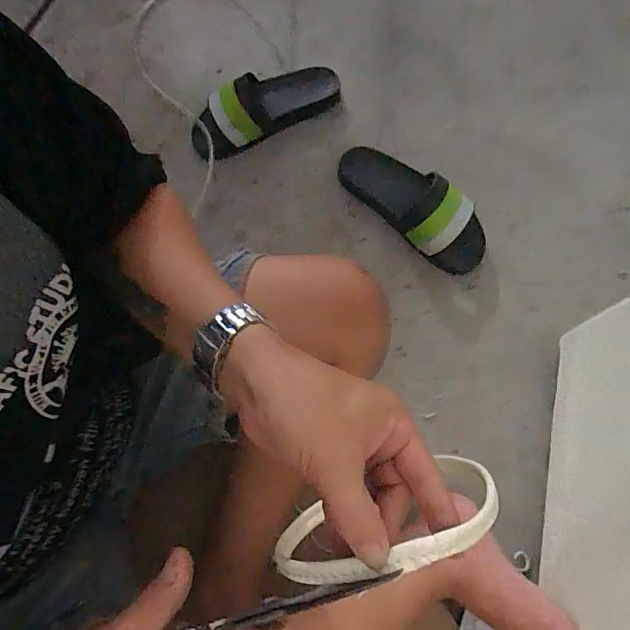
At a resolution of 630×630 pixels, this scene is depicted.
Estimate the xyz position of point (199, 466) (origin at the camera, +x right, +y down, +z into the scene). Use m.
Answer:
(-0.128, 0.169, 0.516)

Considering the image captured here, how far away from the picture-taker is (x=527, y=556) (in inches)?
21.93

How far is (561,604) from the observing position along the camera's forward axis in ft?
1.436

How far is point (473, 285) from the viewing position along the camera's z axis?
0.676 m

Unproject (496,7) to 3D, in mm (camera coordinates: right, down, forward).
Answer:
(343, -582, 878)

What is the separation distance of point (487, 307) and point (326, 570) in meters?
0.493

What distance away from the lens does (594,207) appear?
2.344 ft

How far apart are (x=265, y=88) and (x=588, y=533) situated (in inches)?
29.38

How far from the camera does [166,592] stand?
0.266 metres

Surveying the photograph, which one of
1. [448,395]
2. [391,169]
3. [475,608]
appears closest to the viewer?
[475,608]

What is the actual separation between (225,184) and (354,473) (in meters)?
0.578

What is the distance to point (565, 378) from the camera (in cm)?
54.7

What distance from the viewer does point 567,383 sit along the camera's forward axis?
0.543 meters

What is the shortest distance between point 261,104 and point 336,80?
0.128 meters

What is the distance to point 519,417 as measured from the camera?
614 mm

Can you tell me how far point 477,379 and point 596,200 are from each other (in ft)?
1.154

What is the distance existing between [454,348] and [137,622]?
50.2cm

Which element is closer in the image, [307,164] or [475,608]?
[475,608]

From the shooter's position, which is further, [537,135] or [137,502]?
[537,135]

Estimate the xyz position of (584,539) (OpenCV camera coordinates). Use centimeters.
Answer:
(26.1, 21.7, 44.9)

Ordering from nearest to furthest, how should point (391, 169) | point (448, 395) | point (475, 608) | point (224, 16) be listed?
point (475, 608) → point (448, 395) → point (391, 169) → point (224, 16)

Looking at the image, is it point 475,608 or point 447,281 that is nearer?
point 475,608

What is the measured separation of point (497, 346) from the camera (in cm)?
64.3
